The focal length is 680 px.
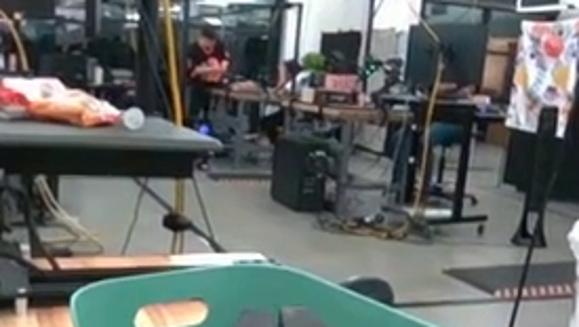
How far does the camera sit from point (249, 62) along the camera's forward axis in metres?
5.356

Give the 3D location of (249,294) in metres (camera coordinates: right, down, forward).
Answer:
(-0.031, 0.099, 0.511)

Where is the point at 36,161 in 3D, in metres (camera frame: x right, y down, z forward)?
(-0.370, -0.004, 0.969)

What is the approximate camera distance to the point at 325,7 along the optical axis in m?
5.482

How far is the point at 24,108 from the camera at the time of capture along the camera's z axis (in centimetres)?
108.1

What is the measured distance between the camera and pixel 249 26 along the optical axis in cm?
535.9

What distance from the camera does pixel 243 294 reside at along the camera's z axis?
510mm

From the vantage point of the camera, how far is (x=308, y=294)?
50.2 cm

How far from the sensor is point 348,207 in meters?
4.451

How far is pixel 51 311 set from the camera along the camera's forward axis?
65.5 centimetres

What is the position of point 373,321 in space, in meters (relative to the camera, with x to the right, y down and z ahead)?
(0.054, 0.104, 0.449)

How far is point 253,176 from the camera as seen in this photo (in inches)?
206.99
